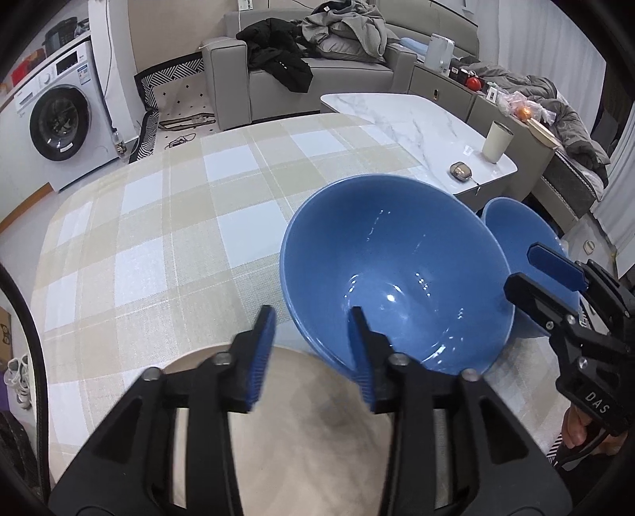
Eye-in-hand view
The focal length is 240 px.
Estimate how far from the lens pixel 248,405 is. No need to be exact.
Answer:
6 centimetres.
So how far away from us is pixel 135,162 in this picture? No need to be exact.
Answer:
43 centimetres.
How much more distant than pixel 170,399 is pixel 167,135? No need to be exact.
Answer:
164 centimetres.
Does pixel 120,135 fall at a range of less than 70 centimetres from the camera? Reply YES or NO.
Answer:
NO.
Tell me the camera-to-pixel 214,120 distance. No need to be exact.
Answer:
183 centimetres.
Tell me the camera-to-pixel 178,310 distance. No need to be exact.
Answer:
25 centimetres.
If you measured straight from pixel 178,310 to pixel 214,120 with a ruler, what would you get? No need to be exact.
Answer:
213 centimetres.
